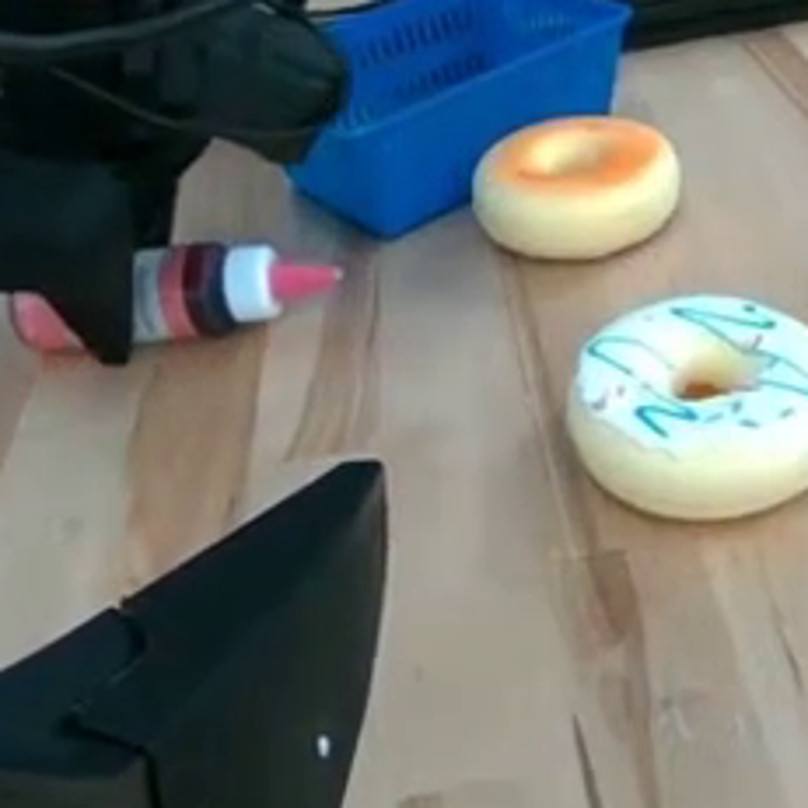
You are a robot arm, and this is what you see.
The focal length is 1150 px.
<question>For the pink-tipped bottle to end up horizontally centred in the image, which way sideways does it need to move?</question>
<answer>right</answer>
<question>is the plain glazed donut at (575, 187) less than 4.7 centimetres across
Write 1 for yes and 0 for no.</question>
<answer>0</answer>
<question>I'm trying to figure out the layout here. Is the white-iced donut at (704, 407) on the left or the right of the plain glazed donut at (575, 187) in the photo?</question>
<answer>right</answer>
